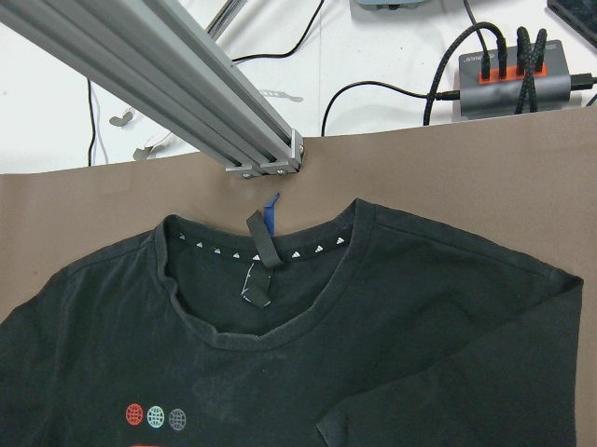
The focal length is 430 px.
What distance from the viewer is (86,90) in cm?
65.0

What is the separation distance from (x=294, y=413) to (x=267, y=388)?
1.13 inches

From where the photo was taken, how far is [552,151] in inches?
12.31

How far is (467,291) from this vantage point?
31.0cm

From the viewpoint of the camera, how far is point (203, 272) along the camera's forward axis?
38.9 centimetres

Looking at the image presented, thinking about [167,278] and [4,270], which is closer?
[167,278]

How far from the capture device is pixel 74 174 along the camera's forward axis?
472 millimetres

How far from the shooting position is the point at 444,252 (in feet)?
1.042

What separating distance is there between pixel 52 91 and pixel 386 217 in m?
0.606

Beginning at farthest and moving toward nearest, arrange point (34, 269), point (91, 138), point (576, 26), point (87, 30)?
point (91, 138) > point (34, 269) > point (576, 26) > point (87, 30)

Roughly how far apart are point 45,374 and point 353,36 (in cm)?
49.4

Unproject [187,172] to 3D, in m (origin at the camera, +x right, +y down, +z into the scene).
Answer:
(-0.109, -0.048, 0.419)

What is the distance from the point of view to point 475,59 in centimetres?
43.0

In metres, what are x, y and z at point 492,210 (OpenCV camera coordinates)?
(0.143, -0.008, 0.318)

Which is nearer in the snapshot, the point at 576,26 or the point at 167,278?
the point at 167,278

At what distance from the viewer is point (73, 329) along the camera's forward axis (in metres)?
0.420

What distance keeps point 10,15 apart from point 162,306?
0.876 ft

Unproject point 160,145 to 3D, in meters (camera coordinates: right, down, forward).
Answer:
(-0.182, -0.101, 0.567)

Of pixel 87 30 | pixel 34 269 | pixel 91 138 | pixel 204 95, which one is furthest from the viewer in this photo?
pixel 91 138

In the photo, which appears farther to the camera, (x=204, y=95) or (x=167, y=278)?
(x=167, y=278)

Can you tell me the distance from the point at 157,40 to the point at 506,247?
0.262 meters

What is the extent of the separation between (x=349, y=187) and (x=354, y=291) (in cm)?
8.6

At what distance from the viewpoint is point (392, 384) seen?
310mm
